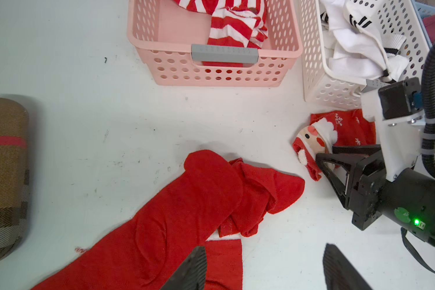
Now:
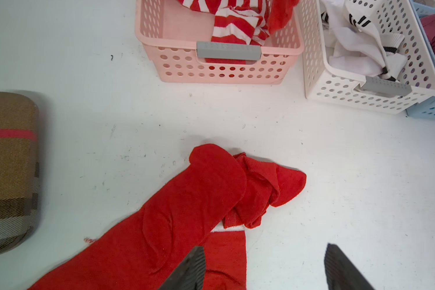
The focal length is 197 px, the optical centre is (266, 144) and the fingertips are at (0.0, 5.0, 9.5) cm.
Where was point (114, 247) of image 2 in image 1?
[106, 257]
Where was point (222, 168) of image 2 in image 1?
[217, 175]
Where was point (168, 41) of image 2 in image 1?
[162, 45]
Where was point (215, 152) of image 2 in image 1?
[210, 159]
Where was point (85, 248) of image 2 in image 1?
[76, 258]
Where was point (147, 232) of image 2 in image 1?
[140, 241]
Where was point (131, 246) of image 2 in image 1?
[123, 255]
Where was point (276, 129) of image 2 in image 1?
[274, 133]
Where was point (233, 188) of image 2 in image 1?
[229, 195]
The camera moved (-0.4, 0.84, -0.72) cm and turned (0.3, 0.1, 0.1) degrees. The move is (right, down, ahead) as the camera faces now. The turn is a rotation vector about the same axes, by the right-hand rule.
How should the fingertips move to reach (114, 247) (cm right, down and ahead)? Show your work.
Same point in image 1: (106, 257)
Lens distortion: small
Corrected for the turn = (106, 257) rotated by (-0.3, -0.1, -0.1) degrees = (105, 259)
Shift in y = 259 - 247 = 12 px
Pixels from centre = 259 - 144 = 115 px
Depth = (focal length × move down - pixels from centre × move ahead) / shift = (197 × 0.84 - 115 × (-0.72)) / 12 = (165.48 - (-82.8)) / 12 = 248.28 / 12 = 20.7 cm
Right of the camera ≈ -16.0 cm
Down from the camera ≈ 10.2 cm
From the fingertips = (right, down, depth) - fingertips = (-16.0, 10.2, 20.7) - (0.0, 5.0, 9.5) = (-16.0, 5.2, 11.2) cm
If I closed now, would that point be between the fingertips? no
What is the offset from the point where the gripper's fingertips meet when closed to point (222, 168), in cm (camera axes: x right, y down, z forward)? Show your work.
Same point in image 1: (217, 175)
Lens distortion: small
Corrected for the turn = (217, 175) rotated by (-0.3, -0.1, -0.1) degrees = (217, 176)
Shift in y = 176 - 168 = 8 px, too small to triangulate
Depth ≈ 24.0 cm
Right of the camera ≈ -5.4 cm
Down from the camera ≈ 2.7 cm
From the fingertips = (right, down, depth) - fingertips = (-5.4, 2.7, 24.0) - (0.0, 5.0, 9.5) = (-5.4, -2.3, 14.5) cm
If I closed now, would that point be between the fingertips? no
